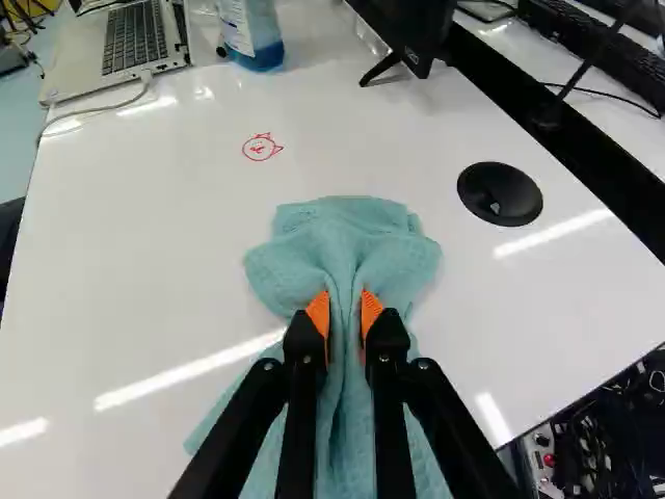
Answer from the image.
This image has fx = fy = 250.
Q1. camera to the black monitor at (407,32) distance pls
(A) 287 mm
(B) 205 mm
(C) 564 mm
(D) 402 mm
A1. A

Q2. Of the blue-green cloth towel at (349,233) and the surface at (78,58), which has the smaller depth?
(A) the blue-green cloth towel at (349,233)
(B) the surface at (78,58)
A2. A

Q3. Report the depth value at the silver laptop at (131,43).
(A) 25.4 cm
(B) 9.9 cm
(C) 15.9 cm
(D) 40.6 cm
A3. D

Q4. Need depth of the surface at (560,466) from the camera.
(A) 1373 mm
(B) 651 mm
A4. B

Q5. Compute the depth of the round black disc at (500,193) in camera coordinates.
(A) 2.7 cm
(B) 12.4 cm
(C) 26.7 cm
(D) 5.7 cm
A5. C

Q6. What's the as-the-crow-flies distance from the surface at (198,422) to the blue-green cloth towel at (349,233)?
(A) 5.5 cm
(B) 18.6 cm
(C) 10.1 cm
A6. B

